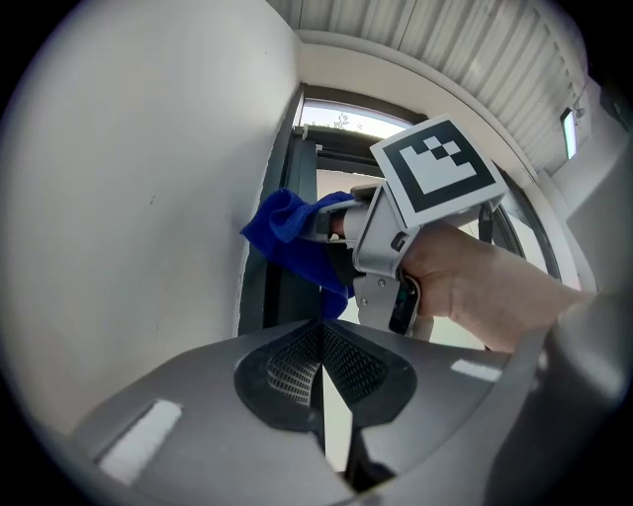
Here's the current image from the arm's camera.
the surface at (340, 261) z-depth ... 0.15 m.
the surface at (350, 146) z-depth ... 0.34 m.
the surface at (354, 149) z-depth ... 0.34 m.
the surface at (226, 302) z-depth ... 0.14 m.
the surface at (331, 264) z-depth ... 0.16 m.
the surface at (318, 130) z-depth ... 0.32 m.
